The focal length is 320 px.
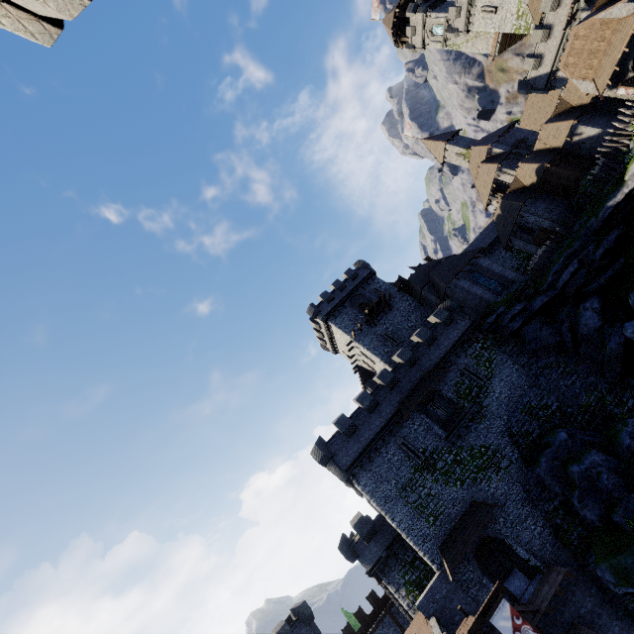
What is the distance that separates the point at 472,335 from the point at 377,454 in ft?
49.5

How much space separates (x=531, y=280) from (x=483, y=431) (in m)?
17.3

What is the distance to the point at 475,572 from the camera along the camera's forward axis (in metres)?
22.5

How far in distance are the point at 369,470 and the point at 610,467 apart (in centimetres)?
1652

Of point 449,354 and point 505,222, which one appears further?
point 505,222

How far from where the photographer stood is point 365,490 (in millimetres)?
26656

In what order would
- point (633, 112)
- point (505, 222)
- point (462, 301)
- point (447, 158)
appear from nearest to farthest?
point (633, 112), point (462, 301), point (505, 222), point (447, 158)

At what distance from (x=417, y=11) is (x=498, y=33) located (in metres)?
15.2

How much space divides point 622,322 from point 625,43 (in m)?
22.8

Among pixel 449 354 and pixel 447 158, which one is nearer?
pixel 449 354

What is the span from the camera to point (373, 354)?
39219 millimetres

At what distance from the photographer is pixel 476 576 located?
2236 centimetres

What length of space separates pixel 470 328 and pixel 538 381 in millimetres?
7365

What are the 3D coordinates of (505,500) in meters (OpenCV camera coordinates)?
(14.47, 14.09, 24.31)

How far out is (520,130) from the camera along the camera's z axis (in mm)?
43812

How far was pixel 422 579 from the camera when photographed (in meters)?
26.5

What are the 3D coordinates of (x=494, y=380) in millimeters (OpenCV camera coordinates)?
(16381, 5886, 29203)

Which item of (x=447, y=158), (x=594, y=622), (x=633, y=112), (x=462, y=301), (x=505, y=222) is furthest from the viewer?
(x=447, y=158)

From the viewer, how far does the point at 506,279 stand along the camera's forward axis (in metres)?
34.5

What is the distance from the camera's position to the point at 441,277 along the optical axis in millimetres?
36812

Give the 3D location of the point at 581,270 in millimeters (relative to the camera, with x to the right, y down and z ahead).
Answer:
(23319, -4069, 28000)

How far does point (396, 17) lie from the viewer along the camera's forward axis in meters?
59.9

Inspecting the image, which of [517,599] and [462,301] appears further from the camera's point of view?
[462,301]
